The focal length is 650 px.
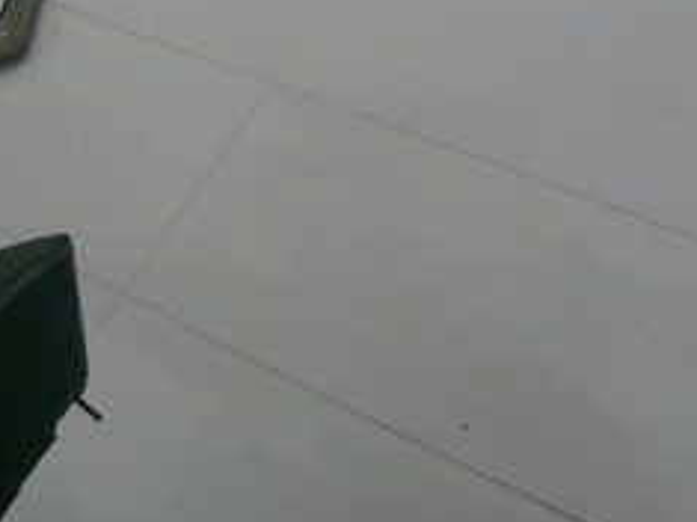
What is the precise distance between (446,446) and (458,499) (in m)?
0.014

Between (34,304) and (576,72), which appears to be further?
(576,72)

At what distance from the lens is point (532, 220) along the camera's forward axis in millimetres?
206

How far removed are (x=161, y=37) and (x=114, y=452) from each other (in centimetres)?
15.6

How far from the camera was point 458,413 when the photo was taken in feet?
0.593

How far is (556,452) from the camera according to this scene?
0.175 m

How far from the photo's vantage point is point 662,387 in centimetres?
18.2

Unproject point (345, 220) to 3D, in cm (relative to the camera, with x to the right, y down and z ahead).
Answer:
(-0.1, -1.3, 20.8)

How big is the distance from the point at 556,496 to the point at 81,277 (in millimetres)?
152

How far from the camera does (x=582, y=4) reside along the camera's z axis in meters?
0.246

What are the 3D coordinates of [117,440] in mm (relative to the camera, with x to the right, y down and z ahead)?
(-64, 50, 180)

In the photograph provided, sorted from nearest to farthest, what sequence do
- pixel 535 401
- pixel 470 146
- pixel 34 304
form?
pixel 34 304 < pixel 535 401 < pixel 470 146

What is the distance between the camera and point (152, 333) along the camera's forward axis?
19.4 centimetres

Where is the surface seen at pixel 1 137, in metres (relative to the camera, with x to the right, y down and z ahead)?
(-0.126, -0.045, 0.228)

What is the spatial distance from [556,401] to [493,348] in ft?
0.072

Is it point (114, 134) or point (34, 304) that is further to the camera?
point (114, 134)

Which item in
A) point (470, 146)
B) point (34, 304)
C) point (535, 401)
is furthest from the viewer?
point (470, 146)

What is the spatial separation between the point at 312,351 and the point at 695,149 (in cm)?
14.4

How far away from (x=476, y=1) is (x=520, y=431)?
0.540ft

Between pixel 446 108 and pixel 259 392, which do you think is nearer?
pixel 259 392

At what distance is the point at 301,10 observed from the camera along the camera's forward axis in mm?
250

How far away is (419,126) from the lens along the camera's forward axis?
22.3cm

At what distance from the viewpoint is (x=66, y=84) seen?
0.781 feet
